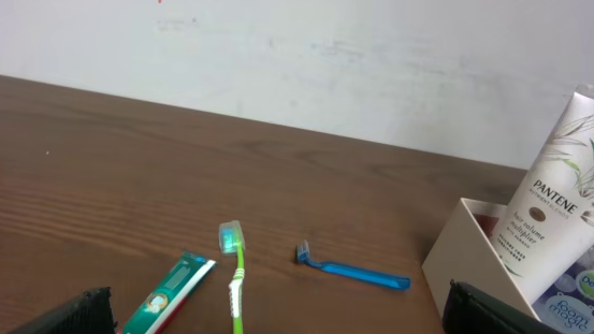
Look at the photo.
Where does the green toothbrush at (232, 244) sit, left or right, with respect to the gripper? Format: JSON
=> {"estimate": "left"}
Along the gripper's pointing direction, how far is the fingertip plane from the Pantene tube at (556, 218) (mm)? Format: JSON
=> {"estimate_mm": 122}
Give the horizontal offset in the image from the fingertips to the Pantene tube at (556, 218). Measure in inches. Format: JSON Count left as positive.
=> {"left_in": -7}
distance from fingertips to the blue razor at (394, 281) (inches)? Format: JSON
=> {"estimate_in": 11}
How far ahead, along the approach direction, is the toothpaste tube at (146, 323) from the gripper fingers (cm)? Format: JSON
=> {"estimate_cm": 10}
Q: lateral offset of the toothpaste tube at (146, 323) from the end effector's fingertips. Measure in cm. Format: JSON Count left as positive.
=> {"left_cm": 9}
